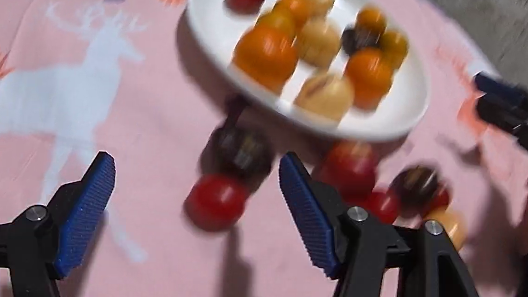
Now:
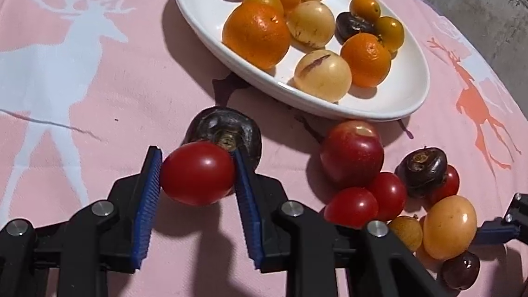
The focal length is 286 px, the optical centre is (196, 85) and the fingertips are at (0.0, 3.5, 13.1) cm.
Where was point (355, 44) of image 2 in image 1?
[358, 62]
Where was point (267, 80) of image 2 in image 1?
[273, 105]
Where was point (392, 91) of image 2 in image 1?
[392, 107]
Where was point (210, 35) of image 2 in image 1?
[222, 56]
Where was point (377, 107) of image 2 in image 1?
[377, 125]
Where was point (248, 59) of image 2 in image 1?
[258, 79]
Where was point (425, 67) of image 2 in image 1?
[426, 81]
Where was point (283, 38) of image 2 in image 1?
[291, 59]
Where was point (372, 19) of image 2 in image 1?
[378, 31]
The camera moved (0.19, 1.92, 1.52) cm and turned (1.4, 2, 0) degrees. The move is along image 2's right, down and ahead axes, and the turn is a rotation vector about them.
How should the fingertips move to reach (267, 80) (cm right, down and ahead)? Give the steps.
Same point in image 1: (273, 105)
Lens distortion: small
Without the rotation = (273, 105) rotated by (-1.4, -2, 0) degrees = (263, 112)
Parallax in y = 112 - 80 = 32 px
Pixels from centre = 112 - 85 = 27 px
Depth = (focal length * move down - pixels from centre * move ahead) / parallax = (286 * 1.92 - 27 * 1.52) / 32 = (549.12 - 41.04) / 32 = 508.08 / 32 = 15.9 cm
Right of the camera = (x - centre x) * depth / focal length = (267 - 196) * 15.9 / 286 = 3.9 cm
Down from the camera = (y - centre y) * depth / focal length = (80 - 85) * 15.9 / 286 = -0.3 cm
From the fingertips = (right, down, depth) - fingertips = (3.9, -0.3, 15.9) - (0.0, 3.5, 13.1) = (3.9, -3.8, 2.8) cm
Would closing now pinch that exact spot? no
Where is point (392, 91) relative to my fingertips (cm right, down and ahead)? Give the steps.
Same point in image 1: (392, 107)
Lens distortion: too large to triangulate
Estimated depth ~ 21.1 cm
Right of the camera ~ 17.5 cm
Down from the camera ~ 0.6 cm
From the fingertips = (right, down, depth) - fingertips = (17.5, 0.6, 21.1) - (0.0, 3.5, 13.1) = (17.5, -2.9, 8.0) cm
Would closing now pinch that exact spot? no
